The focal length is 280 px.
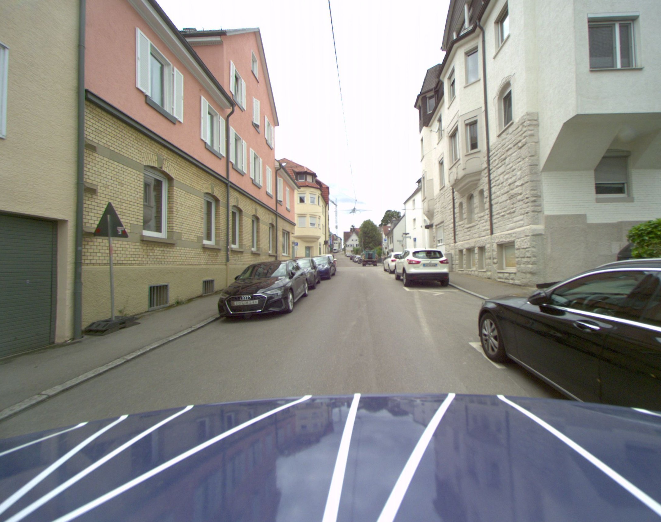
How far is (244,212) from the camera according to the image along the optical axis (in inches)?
566

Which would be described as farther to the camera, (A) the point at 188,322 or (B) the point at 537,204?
(B) the point at 537,204

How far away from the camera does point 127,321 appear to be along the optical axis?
24.3 ft

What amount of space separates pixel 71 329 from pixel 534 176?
1267 centimetres

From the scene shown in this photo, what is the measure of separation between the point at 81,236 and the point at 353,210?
1013 inches

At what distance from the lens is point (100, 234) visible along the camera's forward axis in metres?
6.36

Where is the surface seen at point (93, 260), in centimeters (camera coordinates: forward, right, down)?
(663, -505, -3)

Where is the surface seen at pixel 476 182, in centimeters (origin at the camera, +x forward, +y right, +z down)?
(1246, 697, -370)

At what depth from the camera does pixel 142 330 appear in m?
7.03

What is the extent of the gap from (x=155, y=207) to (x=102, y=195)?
89.4 inches

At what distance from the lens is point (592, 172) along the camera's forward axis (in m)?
8.21

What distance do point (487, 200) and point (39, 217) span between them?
45.1ft

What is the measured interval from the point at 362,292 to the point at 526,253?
582cm

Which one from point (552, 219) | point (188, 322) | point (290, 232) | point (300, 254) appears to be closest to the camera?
point (188, 322)

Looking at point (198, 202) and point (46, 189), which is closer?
point (46, 189)

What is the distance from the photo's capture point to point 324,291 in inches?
481

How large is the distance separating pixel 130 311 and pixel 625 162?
15.4m

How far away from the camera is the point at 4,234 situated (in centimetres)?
531

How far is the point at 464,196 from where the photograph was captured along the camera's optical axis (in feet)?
46.5

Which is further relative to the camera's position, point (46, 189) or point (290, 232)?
point (290, 232)

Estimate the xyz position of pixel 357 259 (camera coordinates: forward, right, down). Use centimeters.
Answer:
(6185, 661, -35)

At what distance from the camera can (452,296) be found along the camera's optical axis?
940 cm

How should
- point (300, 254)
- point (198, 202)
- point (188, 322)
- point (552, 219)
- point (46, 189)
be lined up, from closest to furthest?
1. point (46, 189)
2. point (188, 322)
3. point (552, 219)
4. point (198, 202)
5. point (300, 254)
